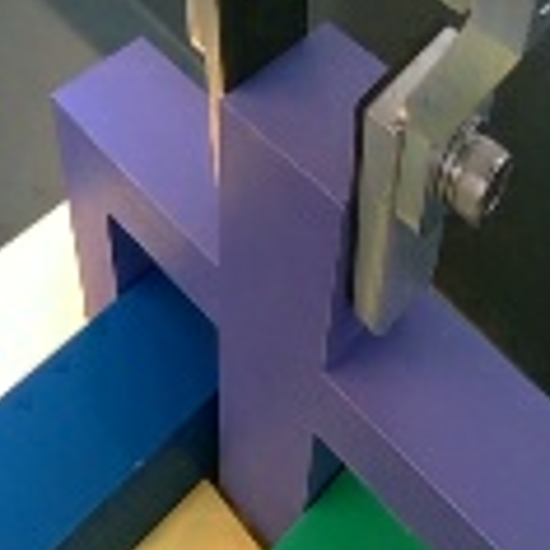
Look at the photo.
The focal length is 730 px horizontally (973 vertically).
### At what distance from the camera does point (x=90, y=132) appear? Reply in plain English.
About 18.3 cm.

### Point (x=109, y=449) or point (x=34, y=48), which one's closer? Reply in plain English.
Closer: point (x=109, y=449)

### How far away from the viewer does point (x=109, y=263) sit? Reply in plain English.
Around 20.4 cm.

### Where along the depth axis is point (x=44, y=142), counting from the camera? Reply in plain English.
Approximately 35.8 cm.

### Tell me the distance from the camera to point (x=295, y=398). Reply in plain English.
It's 15.8 cm away.

### Not the pixel distance, the real one: how far is point (x=44, y=142) from point (x=90, y=132)? Reply in plain English.
Looks like 18.8 cm.

### What distance separates point (x=454, y=333) from the camera? Reply in plain English.
Maybe 15.5 cm.

